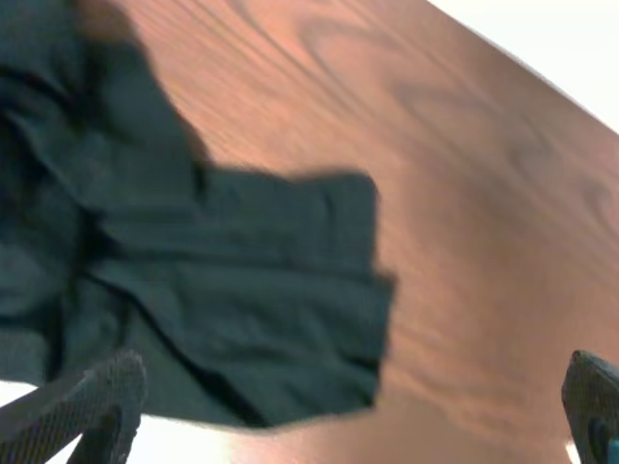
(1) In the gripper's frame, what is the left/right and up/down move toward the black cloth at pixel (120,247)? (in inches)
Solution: Left: 7.6 inches; down: 3.5 inches.
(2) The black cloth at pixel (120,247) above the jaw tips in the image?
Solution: Yes.
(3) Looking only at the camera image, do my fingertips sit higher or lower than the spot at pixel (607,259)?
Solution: Lower.
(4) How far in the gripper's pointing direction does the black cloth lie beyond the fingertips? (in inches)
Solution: 9.3 inches.
